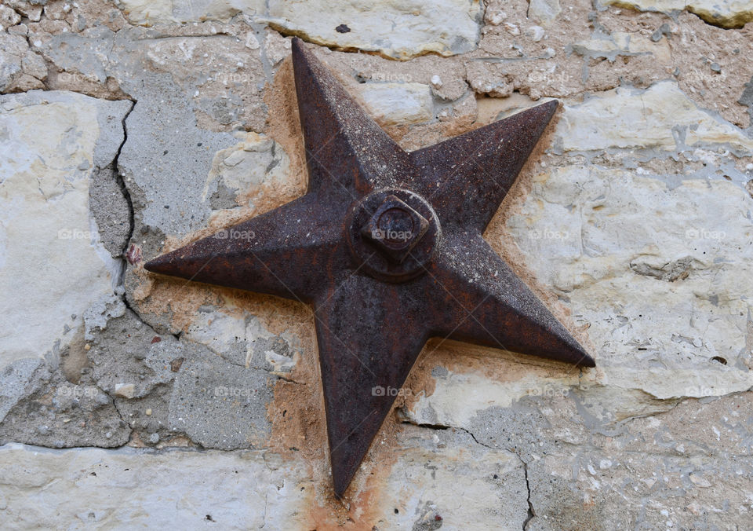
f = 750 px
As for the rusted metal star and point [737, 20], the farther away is point [737, 20].
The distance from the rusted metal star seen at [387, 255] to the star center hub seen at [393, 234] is 19 millimetres.
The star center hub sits 430 millimetres from the camera.
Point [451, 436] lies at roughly 463 millimetres from the camera.
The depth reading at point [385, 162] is 469 millimetres.
